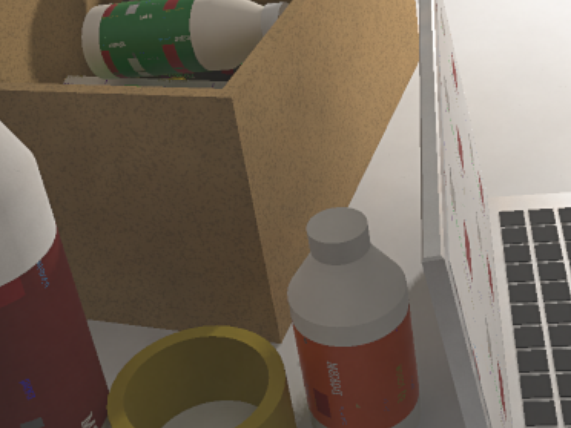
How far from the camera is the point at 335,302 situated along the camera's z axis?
496 millimetres

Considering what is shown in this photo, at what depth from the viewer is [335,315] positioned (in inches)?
19.53

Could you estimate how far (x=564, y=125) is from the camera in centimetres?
77.9

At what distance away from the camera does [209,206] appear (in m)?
0.579

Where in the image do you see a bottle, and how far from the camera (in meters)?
(175, 34), 0.699 meters

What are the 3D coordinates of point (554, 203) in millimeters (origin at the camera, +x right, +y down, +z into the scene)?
(179, -7, 678)

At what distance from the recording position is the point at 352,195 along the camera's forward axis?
740 millimetres

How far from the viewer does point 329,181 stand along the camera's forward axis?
2.260ft

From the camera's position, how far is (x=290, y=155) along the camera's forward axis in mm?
617

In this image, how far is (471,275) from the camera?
447 mm

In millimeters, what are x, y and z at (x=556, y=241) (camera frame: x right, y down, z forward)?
(170, 17, 645)
